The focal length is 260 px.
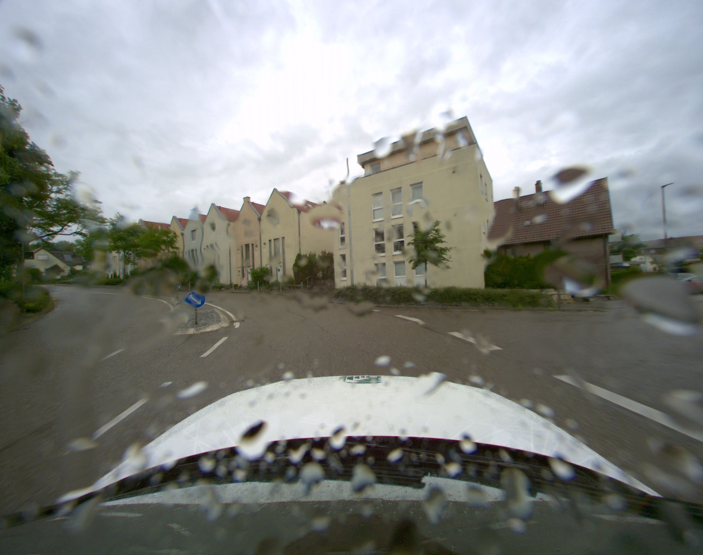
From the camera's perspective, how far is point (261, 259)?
95.8ft

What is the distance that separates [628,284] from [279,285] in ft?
114

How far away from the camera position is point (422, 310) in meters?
10.6

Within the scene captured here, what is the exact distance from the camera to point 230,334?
296 inches

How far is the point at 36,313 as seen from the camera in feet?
44.5

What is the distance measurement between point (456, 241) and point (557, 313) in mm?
8291

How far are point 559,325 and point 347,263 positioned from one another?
1676 centimetres

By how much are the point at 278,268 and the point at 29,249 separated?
55.7 ft

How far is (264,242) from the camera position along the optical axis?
2908 centimetres

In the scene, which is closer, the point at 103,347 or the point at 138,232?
the point at 103,347

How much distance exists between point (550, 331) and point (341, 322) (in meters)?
5.72

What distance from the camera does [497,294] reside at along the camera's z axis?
39.1 ft

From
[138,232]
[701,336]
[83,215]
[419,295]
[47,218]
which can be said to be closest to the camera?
[701,336]

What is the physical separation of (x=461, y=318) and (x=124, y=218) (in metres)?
44.4

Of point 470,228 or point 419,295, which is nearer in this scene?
point 419,295

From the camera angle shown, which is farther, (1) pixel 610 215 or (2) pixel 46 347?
(1) pixel 610 215

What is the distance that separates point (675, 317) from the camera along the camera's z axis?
9951 mm

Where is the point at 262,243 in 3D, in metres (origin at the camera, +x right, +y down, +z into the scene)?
(-10.49, -3.55, 29.27)

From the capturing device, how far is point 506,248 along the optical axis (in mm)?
27107

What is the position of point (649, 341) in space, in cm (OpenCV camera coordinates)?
(618, 137, 553)

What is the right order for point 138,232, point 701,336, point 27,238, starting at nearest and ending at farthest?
1. point 701,336
2. point 27,238
3. point 138,232

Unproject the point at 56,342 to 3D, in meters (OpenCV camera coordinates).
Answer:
(-8.94, 1.96, 7.84)

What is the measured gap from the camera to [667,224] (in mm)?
19799
